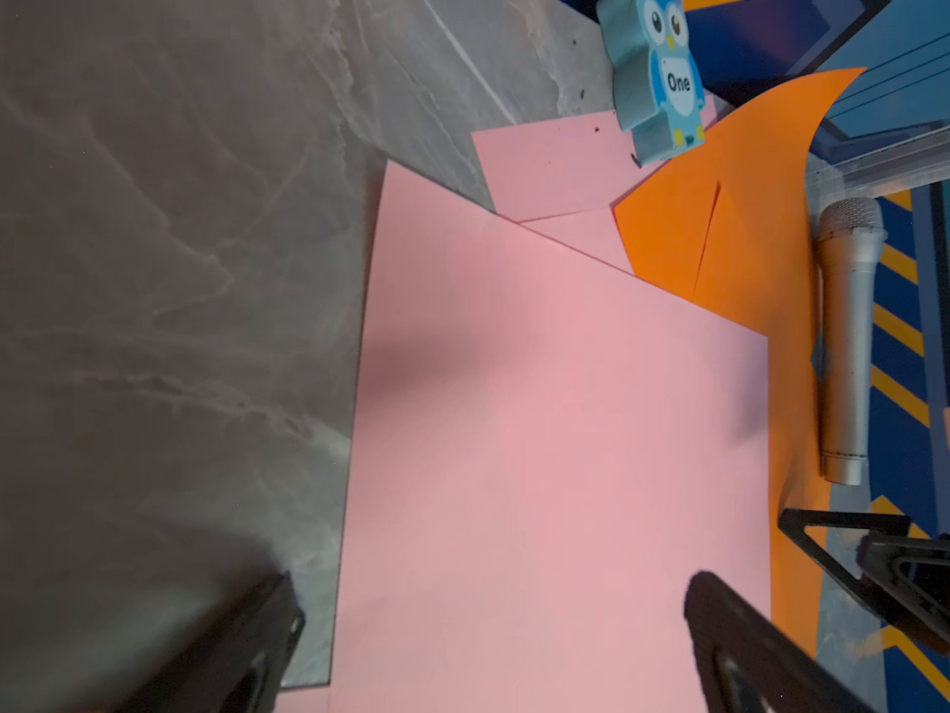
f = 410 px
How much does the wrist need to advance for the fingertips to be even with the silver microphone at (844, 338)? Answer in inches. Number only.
10.8
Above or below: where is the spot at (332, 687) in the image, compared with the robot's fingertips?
below
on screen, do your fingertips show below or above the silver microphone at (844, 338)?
below
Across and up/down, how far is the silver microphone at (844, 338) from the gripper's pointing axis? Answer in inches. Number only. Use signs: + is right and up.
(12.4, -2.4)
